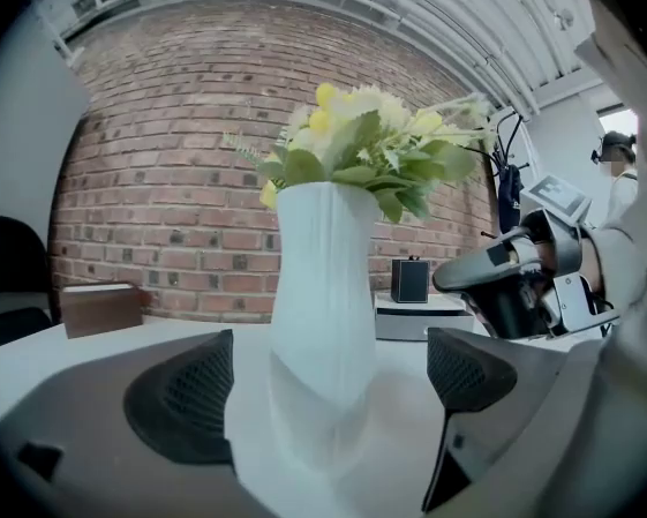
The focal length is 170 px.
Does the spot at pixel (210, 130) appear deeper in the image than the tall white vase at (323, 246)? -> yes
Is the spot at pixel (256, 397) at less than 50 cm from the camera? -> yes
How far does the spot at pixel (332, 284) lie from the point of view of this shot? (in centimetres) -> about 10.3 cm
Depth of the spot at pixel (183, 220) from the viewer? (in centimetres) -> about 41.8 cm
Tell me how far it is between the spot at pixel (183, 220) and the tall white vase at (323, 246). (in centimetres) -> about 51.7 cm
